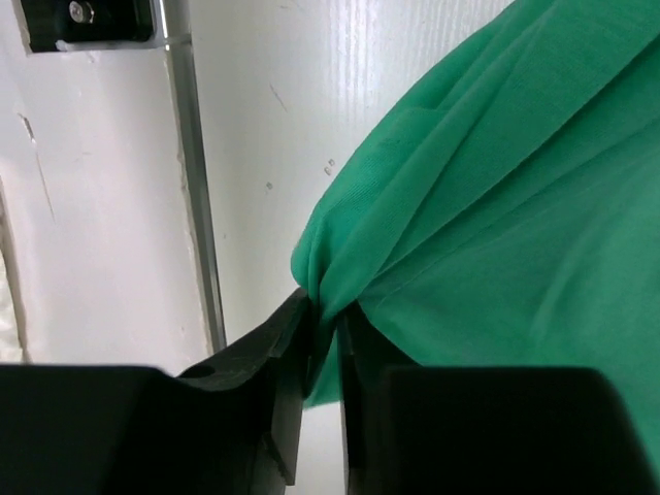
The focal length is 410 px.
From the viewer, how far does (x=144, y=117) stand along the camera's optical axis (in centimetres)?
24.3

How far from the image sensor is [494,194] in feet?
0.485

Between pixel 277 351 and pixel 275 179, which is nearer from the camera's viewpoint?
pixel 277 351

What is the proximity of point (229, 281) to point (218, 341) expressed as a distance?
0.053m

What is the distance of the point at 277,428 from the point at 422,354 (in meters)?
0.110

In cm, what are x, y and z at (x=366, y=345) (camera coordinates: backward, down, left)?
(-9.0, 2.3, -0.6)

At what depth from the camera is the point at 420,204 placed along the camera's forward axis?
130 mm

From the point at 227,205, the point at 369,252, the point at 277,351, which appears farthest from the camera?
the point at 227,205

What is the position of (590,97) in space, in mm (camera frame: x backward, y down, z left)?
(-129, -48, -81)

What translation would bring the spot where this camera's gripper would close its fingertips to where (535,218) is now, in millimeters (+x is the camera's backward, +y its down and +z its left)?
(-10, -30, -84)

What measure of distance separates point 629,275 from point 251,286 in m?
0.204

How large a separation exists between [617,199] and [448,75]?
81mm

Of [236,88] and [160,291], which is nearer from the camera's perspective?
[236,88]

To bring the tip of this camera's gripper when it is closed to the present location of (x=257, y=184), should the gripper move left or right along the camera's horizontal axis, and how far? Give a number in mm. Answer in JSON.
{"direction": "left", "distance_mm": 42}

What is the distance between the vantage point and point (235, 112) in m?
0.224

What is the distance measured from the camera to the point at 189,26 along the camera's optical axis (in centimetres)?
21.7

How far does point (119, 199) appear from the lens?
282 millimetres

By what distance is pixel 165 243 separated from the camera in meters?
0.276

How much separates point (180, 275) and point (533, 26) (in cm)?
24.8

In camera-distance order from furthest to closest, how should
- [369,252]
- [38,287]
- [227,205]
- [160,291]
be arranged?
1. [38,287]
2. [160,291]
3. [227,205]
4. [369,252]

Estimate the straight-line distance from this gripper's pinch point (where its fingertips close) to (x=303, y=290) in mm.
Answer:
16

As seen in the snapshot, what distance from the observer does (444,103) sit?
0.450 feet

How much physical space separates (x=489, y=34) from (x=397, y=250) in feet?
0.268

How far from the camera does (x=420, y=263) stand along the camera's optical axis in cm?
16.1

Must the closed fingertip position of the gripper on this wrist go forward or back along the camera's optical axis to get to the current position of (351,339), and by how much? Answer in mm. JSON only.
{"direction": "back", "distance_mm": 55}

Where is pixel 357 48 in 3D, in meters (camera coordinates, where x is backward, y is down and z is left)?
(-0.185, -0.090, -0.008)

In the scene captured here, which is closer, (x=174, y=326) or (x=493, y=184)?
(x=493, y=184)
